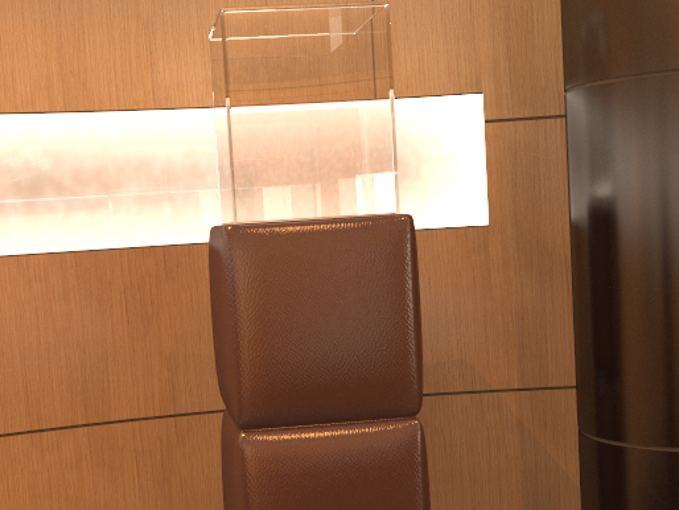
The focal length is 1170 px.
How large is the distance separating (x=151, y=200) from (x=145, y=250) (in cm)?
15

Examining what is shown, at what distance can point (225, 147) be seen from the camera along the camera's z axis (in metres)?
2.85

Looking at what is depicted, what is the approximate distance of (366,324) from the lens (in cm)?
277

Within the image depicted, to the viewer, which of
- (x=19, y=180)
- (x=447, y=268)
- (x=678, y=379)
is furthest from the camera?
(x=447, y=268)

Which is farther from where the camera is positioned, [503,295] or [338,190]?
[503,295]

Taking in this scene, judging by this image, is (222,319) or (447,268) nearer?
(222,319)

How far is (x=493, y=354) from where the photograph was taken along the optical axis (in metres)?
3.67

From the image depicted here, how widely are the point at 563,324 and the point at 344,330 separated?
3.71 feet

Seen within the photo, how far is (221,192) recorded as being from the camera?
121 inches

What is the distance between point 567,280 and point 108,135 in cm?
146

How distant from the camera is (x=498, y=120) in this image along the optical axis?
12.0 feet

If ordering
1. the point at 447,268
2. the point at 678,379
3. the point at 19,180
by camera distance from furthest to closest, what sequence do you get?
the point at 447,268
the point at 19,180
the point at 678,379

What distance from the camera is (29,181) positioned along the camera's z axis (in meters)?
3.34

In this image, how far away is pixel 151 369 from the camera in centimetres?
347

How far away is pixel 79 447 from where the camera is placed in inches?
134

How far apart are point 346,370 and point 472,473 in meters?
1.08

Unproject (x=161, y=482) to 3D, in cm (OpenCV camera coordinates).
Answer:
(-54, 69, 349)

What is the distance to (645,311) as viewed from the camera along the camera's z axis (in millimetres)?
2696

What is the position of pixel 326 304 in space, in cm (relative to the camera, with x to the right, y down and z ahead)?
(-3, 12, 275)

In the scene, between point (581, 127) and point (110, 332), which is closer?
point (581, 127)

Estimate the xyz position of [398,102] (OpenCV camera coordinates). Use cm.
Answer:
(18, -47, 364)

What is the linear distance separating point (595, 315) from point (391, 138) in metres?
0.64

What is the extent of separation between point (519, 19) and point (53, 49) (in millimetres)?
1400
